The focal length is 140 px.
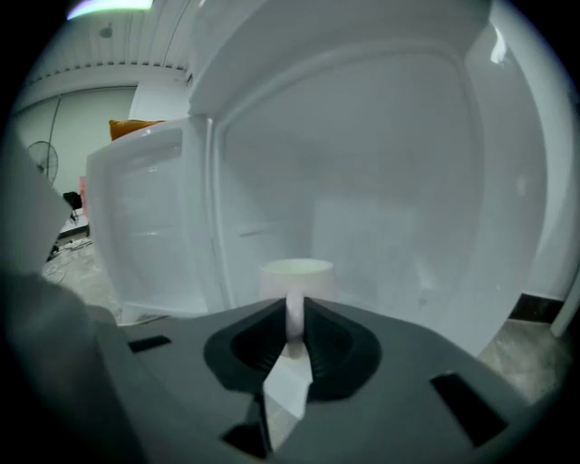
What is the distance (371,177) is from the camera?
0.600 ft

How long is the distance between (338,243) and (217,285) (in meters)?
0.222

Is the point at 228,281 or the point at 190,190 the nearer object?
the point at 190,190

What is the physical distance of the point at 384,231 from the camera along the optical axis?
0.184 meters

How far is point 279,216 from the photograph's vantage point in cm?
23.3

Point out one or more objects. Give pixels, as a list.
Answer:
- fan [45, 161]

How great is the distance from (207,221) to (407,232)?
284 mm

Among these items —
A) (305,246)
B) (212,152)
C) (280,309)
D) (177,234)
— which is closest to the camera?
(280,309)

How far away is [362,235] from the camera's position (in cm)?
20.7

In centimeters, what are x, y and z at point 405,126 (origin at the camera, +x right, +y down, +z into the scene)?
(15.1, -14.4, 12.7)

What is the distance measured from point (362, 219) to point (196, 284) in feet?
1.017

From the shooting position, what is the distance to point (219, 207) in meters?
0.171

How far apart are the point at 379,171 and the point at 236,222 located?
22.4 centimetres

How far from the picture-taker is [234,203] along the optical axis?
182 millimetres

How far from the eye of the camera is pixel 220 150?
0.490ft

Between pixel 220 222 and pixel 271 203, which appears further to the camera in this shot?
pixel 271 203

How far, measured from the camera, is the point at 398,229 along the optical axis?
0.170 m

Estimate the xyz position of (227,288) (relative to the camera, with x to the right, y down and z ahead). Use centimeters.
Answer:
(-11.1, 9.5, 20.4)
